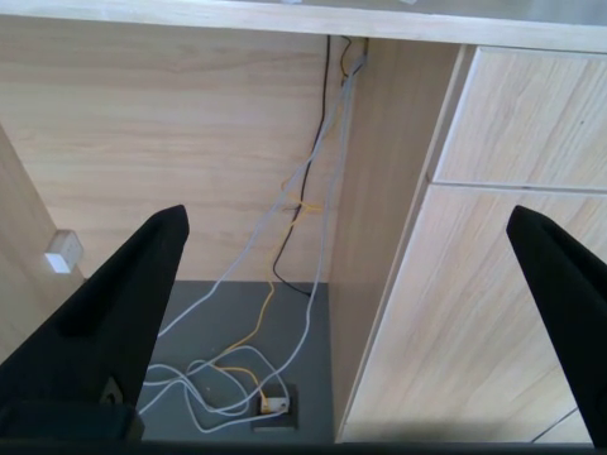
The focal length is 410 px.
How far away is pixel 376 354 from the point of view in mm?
595

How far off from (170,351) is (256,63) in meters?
0.83

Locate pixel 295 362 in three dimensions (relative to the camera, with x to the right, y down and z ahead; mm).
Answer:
(-20, 392, 1197)

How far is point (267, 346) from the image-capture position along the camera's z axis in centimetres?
122.4

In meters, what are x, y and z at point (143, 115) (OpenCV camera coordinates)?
(-0.357, -0.250, 0.957)

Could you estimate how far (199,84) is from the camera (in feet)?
2.95

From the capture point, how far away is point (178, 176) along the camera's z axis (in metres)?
1.08

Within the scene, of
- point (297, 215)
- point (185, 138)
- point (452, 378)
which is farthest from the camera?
point (297, 215)

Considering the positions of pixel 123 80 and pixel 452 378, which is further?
pixel 123 80

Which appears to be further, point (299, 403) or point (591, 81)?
point (299, 403)

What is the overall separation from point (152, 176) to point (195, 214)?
0.15 metres

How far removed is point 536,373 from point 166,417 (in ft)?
3.02

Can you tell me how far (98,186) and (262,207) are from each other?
42.8 cm

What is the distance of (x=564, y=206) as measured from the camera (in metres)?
0.35

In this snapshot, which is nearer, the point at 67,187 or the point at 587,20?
the point at 587,20

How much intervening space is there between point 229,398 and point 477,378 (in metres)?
0.73

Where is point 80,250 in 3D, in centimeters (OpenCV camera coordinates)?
(-65.1, 7.0, 124.7)

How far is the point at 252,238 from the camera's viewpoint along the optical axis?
122.7 centimetres

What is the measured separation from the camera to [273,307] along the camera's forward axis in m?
1.30

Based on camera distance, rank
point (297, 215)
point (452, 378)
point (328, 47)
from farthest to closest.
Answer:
point (297, 215)
point (328, 47)
point (452, 378)

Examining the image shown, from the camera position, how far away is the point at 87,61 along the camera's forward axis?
2.862 feet

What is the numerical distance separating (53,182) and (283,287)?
705 mm

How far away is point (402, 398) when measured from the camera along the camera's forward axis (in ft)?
2.34
